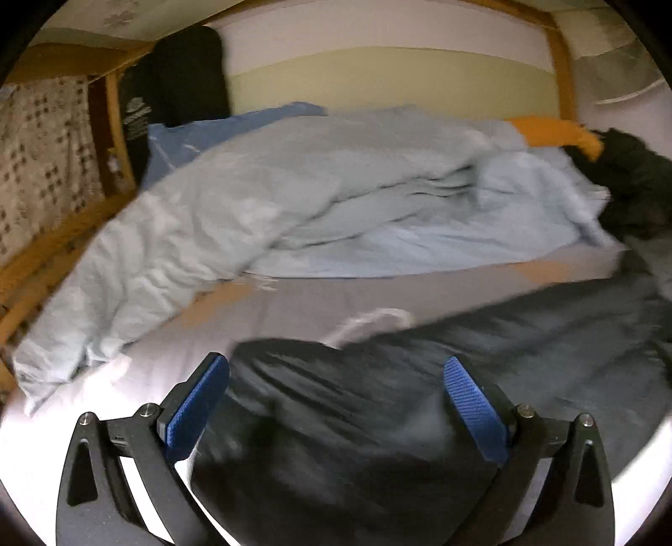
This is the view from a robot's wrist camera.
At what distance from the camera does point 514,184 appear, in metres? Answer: about 0.441 m
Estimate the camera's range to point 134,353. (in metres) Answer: about 0.320 m
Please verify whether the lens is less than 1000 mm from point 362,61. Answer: yes
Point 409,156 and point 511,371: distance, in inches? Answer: about 20.1 in
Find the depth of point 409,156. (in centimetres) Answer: about 51.3 cm
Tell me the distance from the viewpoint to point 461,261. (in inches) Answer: about 15.2 in
